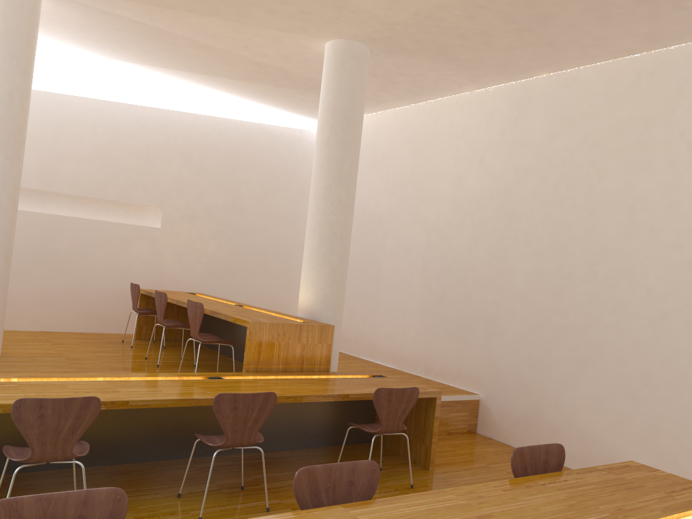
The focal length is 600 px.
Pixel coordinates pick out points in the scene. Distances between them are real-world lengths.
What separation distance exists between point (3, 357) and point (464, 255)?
4460 millimetres

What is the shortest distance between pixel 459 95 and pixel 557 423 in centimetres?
356

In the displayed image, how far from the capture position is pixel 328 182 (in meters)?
5.43

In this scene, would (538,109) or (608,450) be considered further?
(538,109)

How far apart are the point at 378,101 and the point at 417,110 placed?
52 centimetres

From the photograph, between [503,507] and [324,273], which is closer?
[503,507]

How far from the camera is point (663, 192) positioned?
4572 millimetres

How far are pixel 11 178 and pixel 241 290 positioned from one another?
370 centimetres

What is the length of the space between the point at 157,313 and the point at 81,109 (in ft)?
9.89

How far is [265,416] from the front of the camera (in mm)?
3455

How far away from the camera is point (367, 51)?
18.2 feet

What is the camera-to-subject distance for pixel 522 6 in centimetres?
438

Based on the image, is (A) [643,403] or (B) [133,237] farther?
(B) [133,237]

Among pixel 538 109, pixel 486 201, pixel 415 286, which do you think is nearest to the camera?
pixel 538 109

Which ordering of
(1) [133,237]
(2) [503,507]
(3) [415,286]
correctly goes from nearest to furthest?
1. (2) [503,507]
2. (3) [415,286]
3. (1) [133,237]

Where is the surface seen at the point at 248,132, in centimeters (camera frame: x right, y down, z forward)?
(-137, -177, 838)

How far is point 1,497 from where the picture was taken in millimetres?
3287

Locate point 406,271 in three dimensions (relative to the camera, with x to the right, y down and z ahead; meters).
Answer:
(0.71, 0.14, 7.03)

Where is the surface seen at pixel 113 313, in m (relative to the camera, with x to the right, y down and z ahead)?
(-2.90, 0.67, 7.48)

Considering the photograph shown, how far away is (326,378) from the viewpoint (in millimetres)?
4607

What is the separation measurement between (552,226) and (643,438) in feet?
6.24

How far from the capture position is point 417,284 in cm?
684

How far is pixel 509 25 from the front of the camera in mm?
4716
